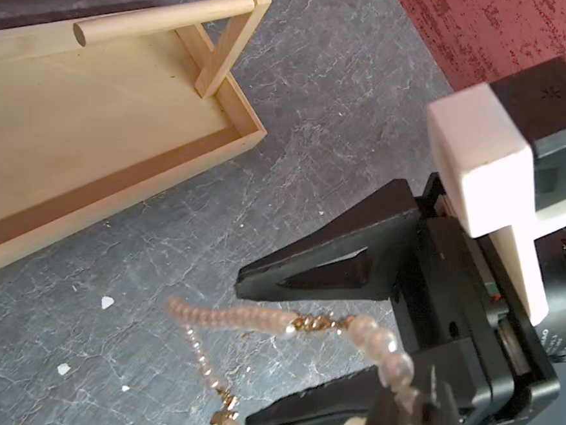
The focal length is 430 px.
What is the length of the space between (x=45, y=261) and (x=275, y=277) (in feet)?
0.881

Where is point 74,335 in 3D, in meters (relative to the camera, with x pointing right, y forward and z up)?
(-0.145, 0.396, -0.082)

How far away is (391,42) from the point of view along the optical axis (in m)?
0.679

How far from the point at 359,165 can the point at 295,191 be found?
0.347ft

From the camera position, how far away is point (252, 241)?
47.6 centimetres

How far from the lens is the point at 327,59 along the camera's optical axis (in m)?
0.599

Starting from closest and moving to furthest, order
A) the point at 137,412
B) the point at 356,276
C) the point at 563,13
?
1. the point at 356,276
2. the point at 137,412
3. the point at 563,13

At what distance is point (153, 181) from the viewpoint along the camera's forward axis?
417mm

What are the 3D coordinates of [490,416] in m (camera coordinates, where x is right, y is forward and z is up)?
(0.077, 0.156, -0.072)

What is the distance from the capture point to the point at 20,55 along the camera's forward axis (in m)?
0.429

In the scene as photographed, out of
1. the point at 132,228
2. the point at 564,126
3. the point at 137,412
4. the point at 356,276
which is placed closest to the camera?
the point at 564,126

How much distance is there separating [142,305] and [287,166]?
0.638 feet

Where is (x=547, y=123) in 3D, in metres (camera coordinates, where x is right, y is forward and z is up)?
(0.073, 0.106, 0.023)

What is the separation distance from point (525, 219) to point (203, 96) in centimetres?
41.4

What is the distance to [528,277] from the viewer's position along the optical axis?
0.504 feet

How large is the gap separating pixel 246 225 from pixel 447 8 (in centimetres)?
54.6

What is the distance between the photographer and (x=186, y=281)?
43.9cm

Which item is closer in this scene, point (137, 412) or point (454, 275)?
point (454, 275)

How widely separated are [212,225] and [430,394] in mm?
387

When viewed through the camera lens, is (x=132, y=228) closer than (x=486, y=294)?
No

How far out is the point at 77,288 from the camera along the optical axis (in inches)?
15.96

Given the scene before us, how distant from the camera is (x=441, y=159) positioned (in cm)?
13.2

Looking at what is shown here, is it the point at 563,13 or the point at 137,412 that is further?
the point at 563,13
